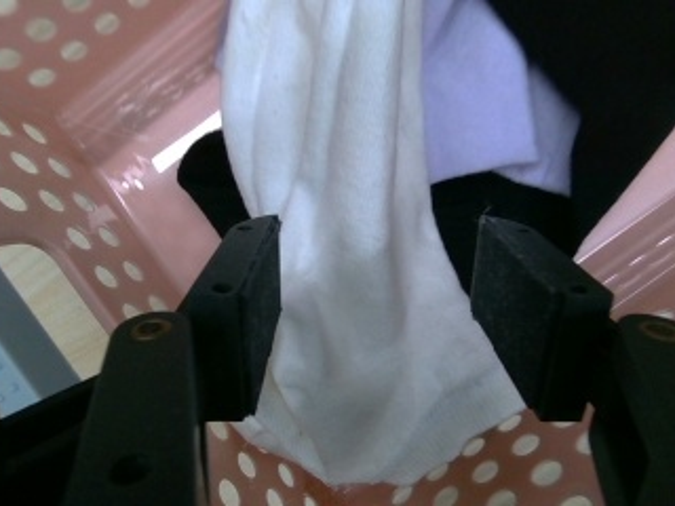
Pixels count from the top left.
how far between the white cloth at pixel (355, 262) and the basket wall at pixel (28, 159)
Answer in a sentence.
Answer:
The white cloth at pixel (355, 262) and the basket wall at pixel (28, 159) are 11.4 cm apart.
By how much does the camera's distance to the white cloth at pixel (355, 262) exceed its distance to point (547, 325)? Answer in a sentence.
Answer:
The depth of the white cloth at pixel (355, 262) exceeds that of point (547, 325) by 5.4 cm.
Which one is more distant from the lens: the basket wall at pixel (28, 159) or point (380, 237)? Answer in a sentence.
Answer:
From the camera's viewpoint, the farther of the basket wall at pixel (28, 159) and point (380, 237) is the basket wall at pixel (28, 159).
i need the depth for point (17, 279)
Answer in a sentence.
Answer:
Looking through the camera, point (17, 279) is about 19.3 cm away.
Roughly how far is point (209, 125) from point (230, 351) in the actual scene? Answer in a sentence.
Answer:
The segment joining point (209, 125) and point (230, 351) has a length of 12.6 cm.
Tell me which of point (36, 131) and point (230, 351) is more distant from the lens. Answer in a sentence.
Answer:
Depth comparison of point (36, 131) and point (230, 351): the farther is point (36, 131).
